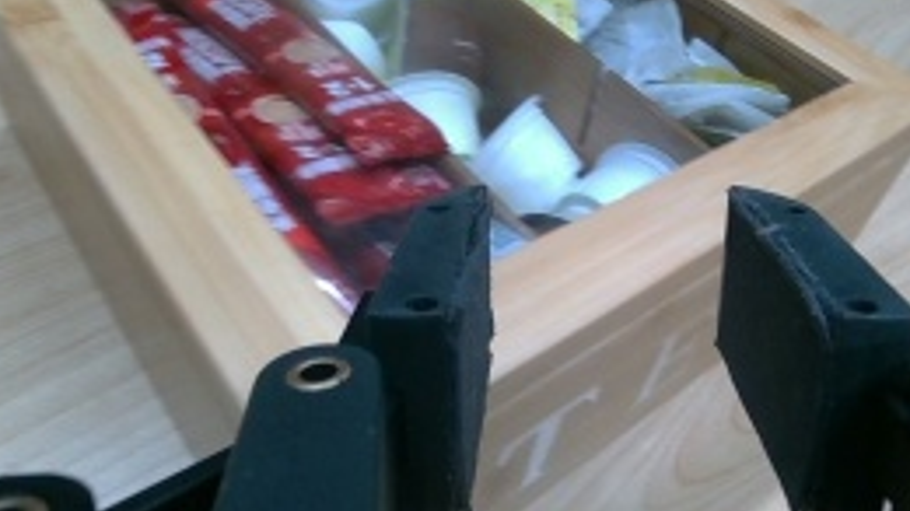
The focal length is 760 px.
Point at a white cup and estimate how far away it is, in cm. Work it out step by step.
Pixel: (526, 162)
Edges: (497, 126), (561, 190)
Size in the image = sqrt((561 - 497)^2 + (190 - 126)^2) = 91 px
Physical size ≈ 3.0 cm
Distance from the camera = focal length * physical size / size in the image = 760 * 3.0 / 91 = 25.1 cm
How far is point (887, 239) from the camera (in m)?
0.331
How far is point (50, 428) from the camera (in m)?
0.206
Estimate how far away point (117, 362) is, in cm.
22.3
